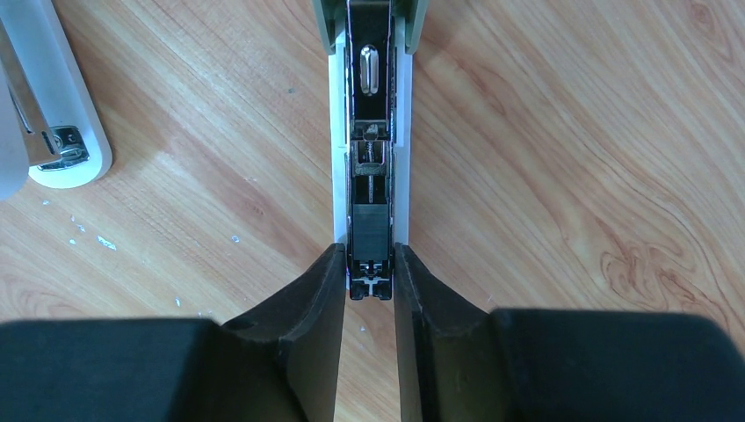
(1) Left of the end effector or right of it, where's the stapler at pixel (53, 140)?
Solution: The stapler at pixel (53, 140) is positioned to the gripper's left.
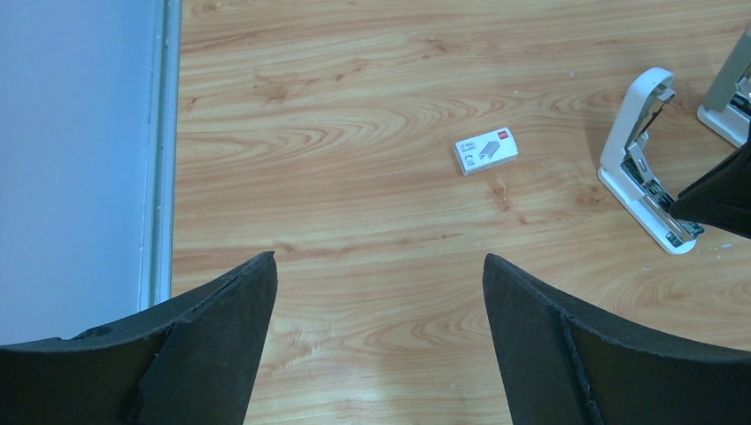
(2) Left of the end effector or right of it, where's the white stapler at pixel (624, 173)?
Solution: The white stapler at pixel (624, 173) is positioned to the gripper's right.
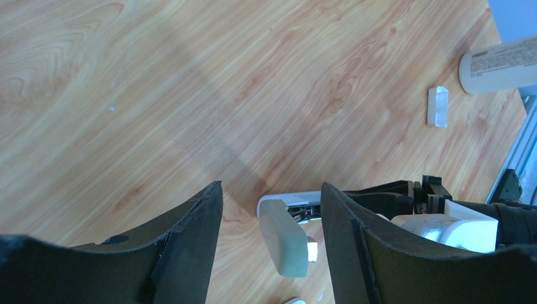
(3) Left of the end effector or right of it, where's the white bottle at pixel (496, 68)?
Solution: The white bottle at pixel (496, 68) is positioned to the gripper's right.
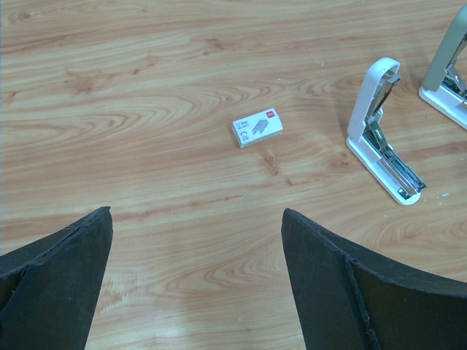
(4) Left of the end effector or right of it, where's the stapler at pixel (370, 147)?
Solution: The stapler at pixel (370, 147) is positioned to the gripper's right.
